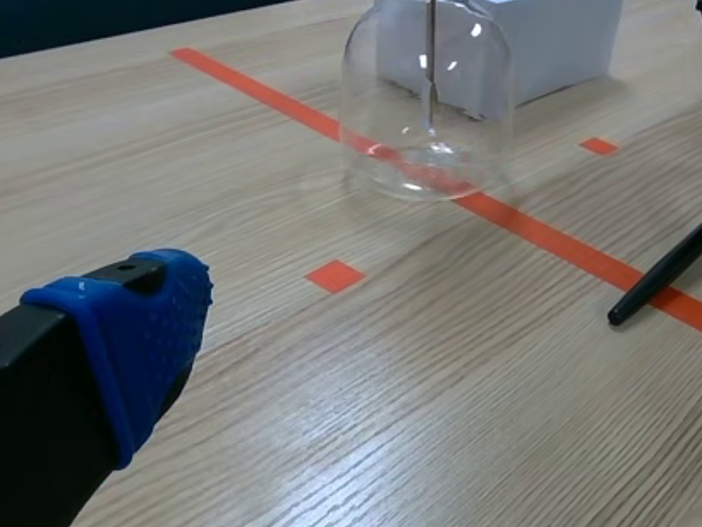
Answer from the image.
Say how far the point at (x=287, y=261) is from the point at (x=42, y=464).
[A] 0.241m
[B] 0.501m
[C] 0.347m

[A]

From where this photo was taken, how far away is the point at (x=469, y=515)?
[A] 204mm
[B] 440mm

[A]

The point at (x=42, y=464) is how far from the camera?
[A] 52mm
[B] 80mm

[B]

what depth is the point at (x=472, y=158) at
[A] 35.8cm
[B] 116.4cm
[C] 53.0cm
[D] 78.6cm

[A]

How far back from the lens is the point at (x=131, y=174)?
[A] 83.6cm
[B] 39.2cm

[B]

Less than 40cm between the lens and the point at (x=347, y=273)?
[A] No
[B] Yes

[B]

